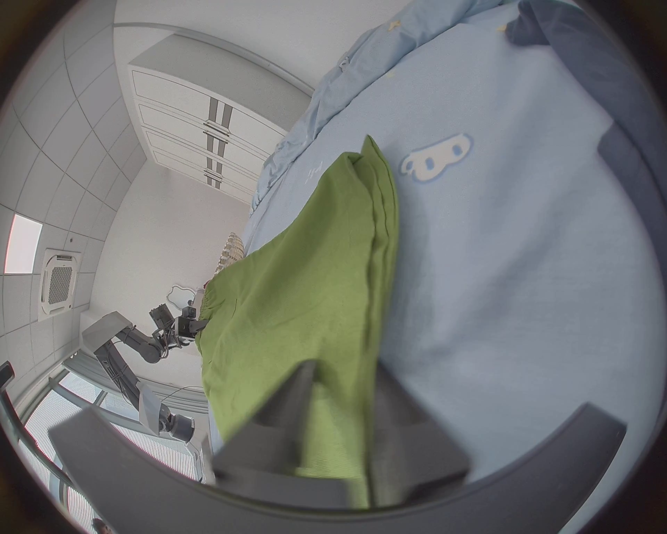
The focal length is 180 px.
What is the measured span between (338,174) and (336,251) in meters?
0.058

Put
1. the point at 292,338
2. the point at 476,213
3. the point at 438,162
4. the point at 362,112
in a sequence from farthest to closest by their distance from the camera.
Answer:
1. the point at 362,112
2. the point at 292,338
3. the point at 438,162
4. the point at 476,213

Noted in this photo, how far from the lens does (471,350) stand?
0.051m

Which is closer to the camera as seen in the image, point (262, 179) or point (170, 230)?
point (262, 179)

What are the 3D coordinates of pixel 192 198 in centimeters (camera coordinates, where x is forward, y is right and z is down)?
(254.9, -244.7, -121.1)

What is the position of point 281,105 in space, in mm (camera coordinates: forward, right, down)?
(1001, -370, -1177)

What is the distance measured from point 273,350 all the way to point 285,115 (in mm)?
1477

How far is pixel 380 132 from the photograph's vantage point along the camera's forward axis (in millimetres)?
155

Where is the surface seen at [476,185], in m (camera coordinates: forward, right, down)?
(0.067, 0.069, -0.039)

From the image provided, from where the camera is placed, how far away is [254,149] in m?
1.271

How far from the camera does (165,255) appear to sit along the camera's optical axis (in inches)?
99.87

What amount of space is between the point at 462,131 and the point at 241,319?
22.9cm

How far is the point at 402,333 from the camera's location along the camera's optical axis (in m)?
0.076

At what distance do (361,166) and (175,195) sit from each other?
3896 mm

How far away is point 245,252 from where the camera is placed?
62.1 cm

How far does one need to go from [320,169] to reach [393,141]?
6.20 inches

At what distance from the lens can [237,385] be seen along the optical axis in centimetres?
13.4

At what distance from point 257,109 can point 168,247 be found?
2.992m

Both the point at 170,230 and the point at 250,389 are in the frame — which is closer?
the point at 250,389

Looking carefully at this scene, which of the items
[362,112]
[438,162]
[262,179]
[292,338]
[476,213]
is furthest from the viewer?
[262,179]

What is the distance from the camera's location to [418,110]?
0.382 ft

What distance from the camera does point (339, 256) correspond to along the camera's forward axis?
0.111m

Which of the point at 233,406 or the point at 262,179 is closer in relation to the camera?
the point at 233,406
